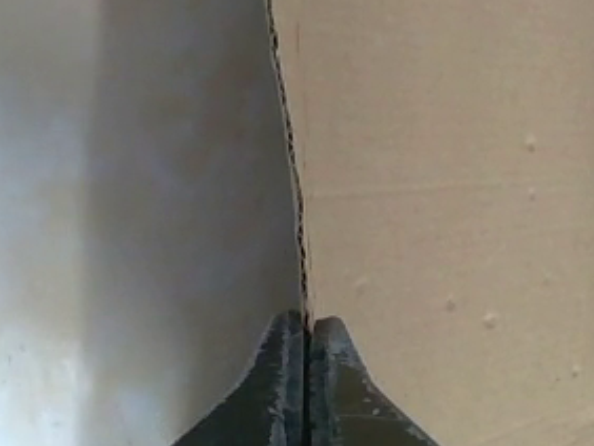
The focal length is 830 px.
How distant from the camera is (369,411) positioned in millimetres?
99

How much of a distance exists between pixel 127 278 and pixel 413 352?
0.080m

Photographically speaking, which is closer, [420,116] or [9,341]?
[9,341]

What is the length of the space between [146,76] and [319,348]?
9.8cm

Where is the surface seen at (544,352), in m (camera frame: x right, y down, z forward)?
(0.080, 0.042, 0.264)

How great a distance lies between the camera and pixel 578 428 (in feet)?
0.927

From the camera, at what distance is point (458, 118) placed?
23.0 centimetres

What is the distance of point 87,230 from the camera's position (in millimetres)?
202

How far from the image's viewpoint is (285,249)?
0.792 feet

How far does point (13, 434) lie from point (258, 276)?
0.078 m

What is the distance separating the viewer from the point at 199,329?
0.231 metres

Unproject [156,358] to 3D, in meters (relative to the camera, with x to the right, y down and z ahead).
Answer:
(-0.038, 0.037, 0.226)

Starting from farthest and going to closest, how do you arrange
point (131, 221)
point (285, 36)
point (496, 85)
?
point (496, 85) → point (131, 221) → point (285, 36)

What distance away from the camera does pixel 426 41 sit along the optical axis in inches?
8.69

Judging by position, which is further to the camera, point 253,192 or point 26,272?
point 253,192

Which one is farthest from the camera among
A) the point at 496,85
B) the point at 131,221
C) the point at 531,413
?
the point at 531,413

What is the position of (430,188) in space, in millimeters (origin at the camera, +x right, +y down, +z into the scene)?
(37, -9, 225)

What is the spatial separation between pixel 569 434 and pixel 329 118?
0.152m

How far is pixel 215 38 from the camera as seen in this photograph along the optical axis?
0.207 metres

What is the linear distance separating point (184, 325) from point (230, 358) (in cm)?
2.1

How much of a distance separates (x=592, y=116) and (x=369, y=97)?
0.099 m

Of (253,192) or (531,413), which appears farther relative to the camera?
(531,413)

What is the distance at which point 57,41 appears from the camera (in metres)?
0.184
